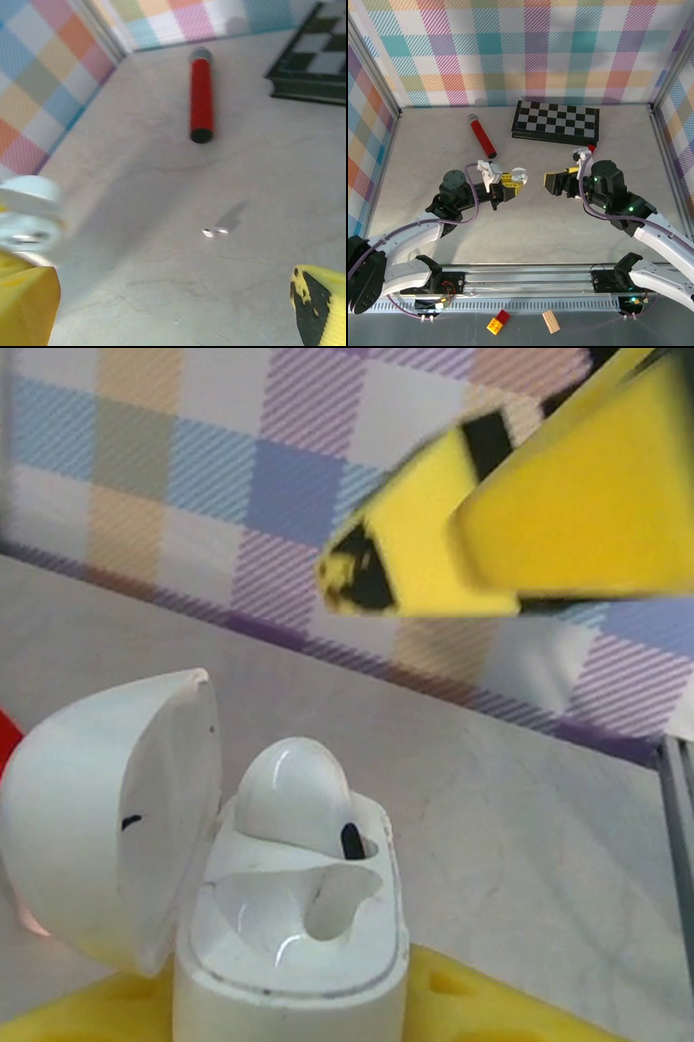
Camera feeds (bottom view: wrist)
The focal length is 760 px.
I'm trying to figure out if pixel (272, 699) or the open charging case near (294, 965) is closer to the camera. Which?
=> The open charging case near (294, 965).
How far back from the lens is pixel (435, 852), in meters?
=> 0.493 m from the camera.
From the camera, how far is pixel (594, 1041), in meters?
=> Approximately 0.067 m.
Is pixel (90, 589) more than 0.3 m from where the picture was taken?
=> yes
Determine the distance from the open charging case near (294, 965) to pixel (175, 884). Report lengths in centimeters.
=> About 1.8 cm.
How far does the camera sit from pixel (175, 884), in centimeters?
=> It's 7.2 cm away.
